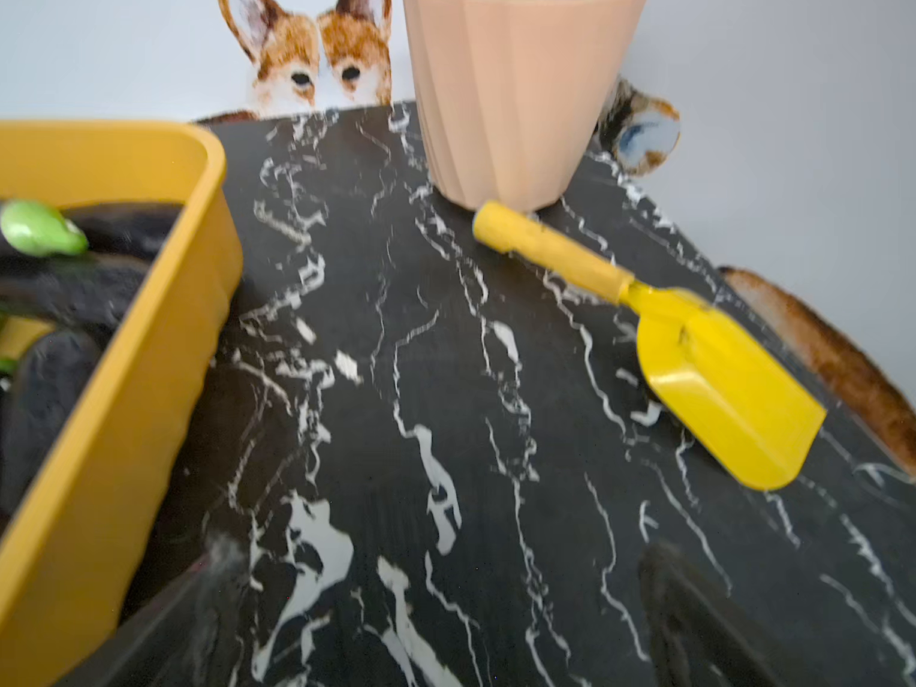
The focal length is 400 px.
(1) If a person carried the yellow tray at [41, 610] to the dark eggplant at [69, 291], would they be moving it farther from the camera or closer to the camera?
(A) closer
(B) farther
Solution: (B)
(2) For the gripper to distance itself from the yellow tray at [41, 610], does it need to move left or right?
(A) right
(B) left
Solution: (A)
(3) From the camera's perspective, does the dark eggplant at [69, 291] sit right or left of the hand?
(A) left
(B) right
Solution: (A)
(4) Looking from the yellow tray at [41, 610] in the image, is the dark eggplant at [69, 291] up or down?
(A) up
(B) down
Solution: (A)
